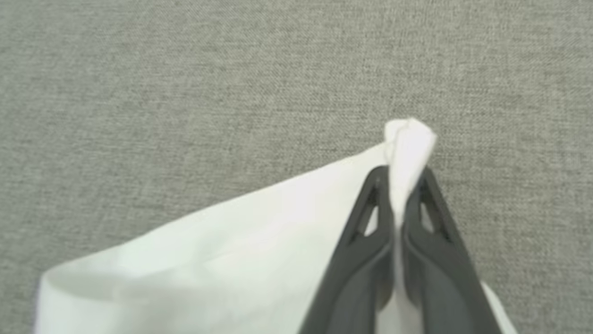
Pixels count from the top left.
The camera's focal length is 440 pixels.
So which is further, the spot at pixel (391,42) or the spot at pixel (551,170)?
The spot at pixel (391,42)
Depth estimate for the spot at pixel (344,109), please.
~15.4 cm
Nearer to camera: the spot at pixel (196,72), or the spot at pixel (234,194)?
The spot at pixel (234,194)
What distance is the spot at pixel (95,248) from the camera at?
~15.6 cm
